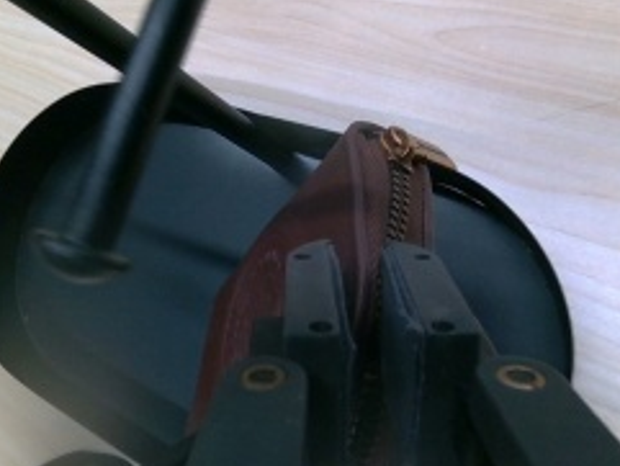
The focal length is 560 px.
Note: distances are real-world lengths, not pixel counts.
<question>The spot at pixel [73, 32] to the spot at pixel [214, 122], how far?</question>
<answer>Approximately 0.068 metres</answer>
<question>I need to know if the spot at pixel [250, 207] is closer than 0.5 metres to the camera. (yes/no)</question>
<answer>Yes</answer>
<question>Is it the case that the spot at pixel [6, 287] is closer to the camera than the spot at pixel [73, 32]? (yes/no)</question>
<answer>No</answer>
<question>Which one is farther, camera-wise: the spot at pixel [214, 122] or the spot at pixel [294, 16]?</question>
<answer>The spot at pixel [294, 16]</answer>
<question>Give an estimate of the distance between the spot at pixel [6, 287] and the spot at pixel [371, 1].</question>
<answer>Approximately 0.243 metres</answer>
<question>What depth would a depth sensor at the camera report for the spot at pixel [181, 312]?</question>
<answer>Approximately 0.265 metres</answer>
